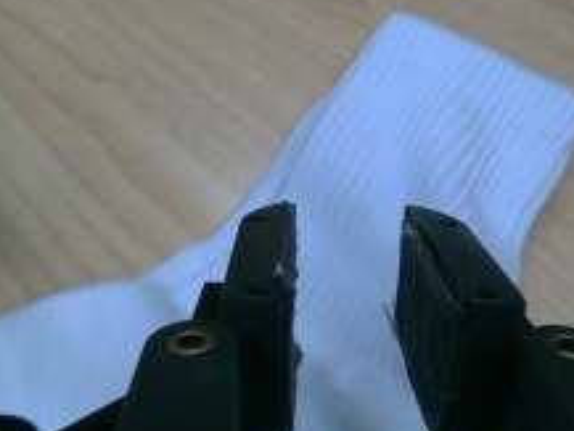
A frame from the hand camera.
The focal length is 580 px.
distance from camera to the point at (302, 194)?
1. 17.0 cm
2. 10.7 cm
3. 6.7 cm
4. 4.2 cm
1
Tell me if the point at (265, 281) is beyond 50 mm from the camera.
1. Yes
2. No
1
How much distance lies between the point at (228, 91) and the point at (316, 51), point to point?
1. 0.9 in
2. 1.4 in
2
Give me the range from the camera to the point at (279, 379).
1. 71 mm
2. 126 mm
1
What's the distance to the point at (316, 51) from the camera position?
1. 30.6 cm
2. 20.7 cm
2
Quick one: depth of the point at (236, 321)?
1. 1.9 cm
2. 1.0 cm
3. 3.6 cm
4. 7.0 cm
4
